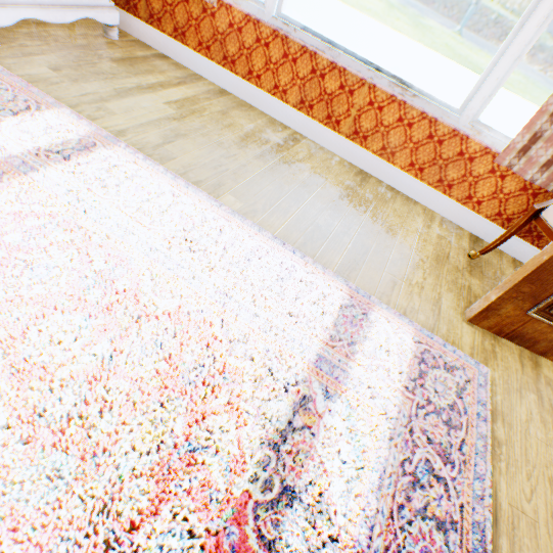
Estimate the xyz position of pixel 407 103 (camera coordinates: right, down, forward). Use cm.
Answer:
(101, -133, 241)

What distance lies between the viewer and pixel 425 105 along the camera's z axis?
2.40 meters

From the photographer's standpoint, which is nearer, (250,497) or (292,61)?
(250,497)

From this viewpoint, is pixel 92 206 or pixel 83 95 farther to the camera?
pixel 83 95

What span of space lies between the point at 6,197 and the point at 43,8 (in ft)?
6.25

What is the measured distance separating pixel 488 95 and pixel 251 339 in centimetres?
236

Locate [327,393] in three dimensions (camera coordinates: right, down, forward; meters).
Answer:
(0.21, 0.47, 1.35)

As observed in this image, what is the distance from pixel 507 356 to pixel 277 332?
1.43m

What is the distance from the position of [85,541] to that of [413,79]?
32001 mm

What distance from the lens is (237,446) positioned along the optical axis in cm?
116

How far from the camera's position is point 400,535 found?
1097mm

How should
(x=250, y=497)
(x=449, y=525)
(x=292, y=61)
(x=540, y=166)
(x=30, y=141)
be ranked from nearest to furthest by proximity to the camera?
(x=250, y=497) < (x=449, y=525) < (x=30, y=141) < (x=540, y=166) < (x=292, y=61)

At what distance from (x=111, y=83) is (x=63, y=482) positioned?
2.61 metres

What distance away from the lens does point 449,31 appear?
54156 millimetres

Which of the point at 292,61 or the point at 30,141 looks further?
the point at 292,61

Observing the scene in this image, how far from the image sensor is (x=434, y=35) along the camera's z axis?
55.4m

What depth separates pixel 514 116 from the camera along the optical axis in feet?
96.6

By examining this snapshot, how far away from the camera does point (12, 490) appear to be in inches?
37.1

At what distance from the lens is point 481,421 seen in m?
1.50

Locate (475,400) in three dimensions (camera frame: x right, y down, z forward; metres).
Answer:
(0.98, 0.60, 1.56)

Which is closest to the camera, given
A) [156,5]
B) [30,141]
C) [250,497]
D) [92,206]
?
[250,497]

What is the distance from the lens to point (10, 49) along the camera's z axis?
2.36 meters

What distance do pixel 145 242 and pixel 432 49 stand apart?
245ft
